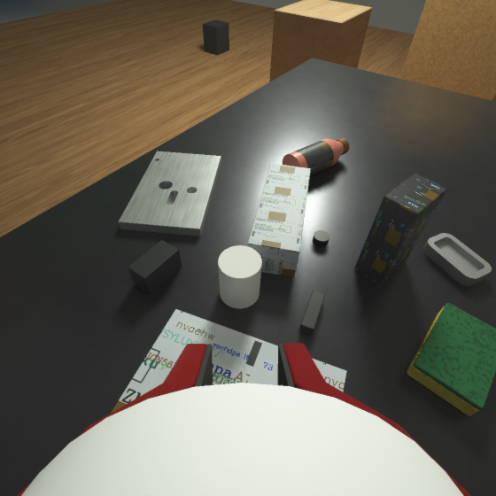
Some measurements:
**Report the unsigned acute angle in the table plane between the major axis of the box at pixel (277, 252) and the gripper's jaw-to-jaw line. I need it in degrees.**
78

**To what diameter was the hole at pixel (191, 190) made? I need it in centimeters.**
1.7

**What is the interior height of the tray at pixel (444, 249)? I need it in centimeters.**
0.8

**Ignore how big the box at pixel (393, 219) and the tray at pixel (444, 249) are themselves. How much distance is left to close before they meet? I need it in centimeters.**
3.6

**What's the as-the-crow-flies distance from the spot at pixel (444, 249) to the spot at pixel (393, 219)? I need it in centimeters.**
16.4

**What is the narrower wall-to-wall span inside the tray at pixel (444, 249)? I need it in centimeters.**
3.1

